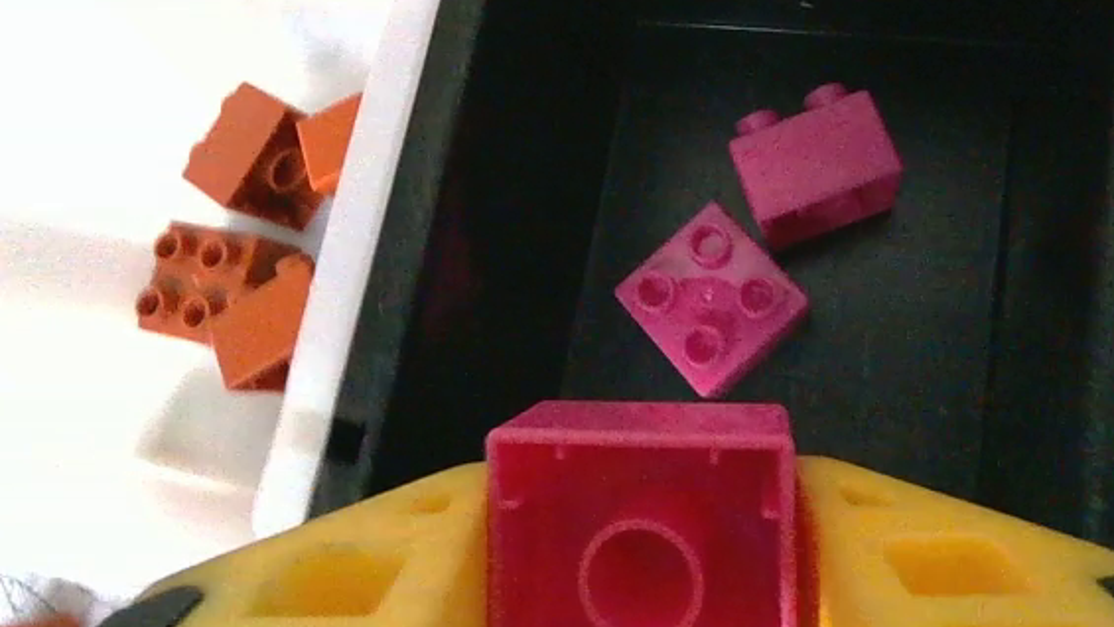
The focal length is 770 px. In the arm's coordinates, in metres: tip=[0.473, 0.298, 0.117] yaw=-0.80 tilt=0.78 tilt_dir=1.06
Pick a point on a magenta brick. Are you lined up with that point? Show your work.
Magenta brick: pixel (641, 547)
Going straight down, the gripper lands at: (646, 499)
Offset right in the image ≈ 0.003 m
Offset up in the image ≈ -0.004 m
Image right, in the arm's axes = (cos(yaw), sin(yaw)) = (cos(-0.80), sin(-0.80)) = (0.697, -0.717)
Image up, in the arm's axes = (-sin(yaw), cos(yaw)) = (0.717, 0.697)
Move = offset right · image right + offset up · image up = 0.003 · (0.697, -0.717) + (-0.004) · (0.717, 0.697) = (-0.001, -0.005) m
New position = tip + move = (0.473, 0.298) + (-0.001, -0.005) = (0.472, 0.293) m
Length of the move = √((-0.001)² + (-0.005)²) = 0.005 m
Lined up (within 0.02 m)? 0.005 < 0.02, so yes
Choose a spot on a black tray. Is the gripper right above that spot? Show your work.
Black tray: pixel (450, 227)
Going straight down, the gripper lands at: (646, 499)
Offset right in the image ≈ -0.040 m
Offset up in the image ≈ 0.043 m
Image right, in the arm's axes = (cos(yaw), sin(yaw)) = (cos(-0.80), sin(-0.80)) = (0.697, -0.717)
Image up, in the arm's axes = (-sin(yaw), cos(yaw)) = (0.717, 0.697)
Move = offset right · image right + offset up · image up = -0.040 · (0.697, -0.717) + 0.043 · (0.717, 0.697) = (0.003, 0.059) m
New position = tip + move = (0.473, 0.298) + (0.003, 0.059) = (0.476, 0.357) m
Length of the move = √(0.003² + 0.059²) = 0.059 m
Lined up (within 0.02 m)? 0.059 ≥ 0.02, so no
